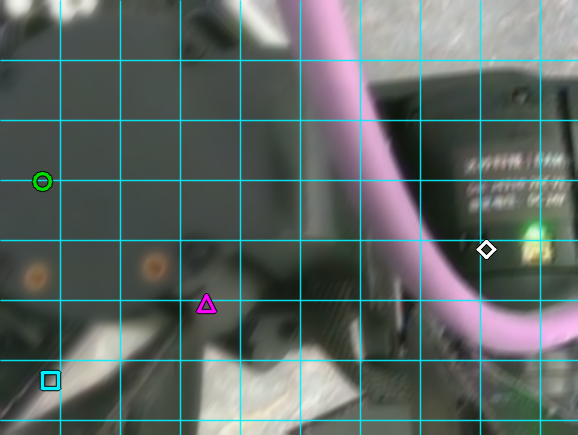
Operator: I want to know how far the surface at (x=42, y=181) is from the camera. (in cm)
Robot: 14.2 cm
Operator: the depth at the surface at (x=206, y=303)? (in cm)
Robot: 14.9 cm
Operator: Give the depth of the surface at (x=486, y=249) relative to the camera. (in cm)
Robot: 18.0 cm
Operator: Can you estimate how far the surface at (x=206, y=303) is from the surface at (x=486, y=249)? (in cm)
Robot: 7.0 cm
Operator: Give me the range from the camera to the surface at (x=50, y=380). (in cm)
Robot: 35.1 cm
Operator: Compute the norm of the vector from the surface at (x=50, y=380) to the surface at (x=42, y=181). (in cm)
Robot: 23.3 cm
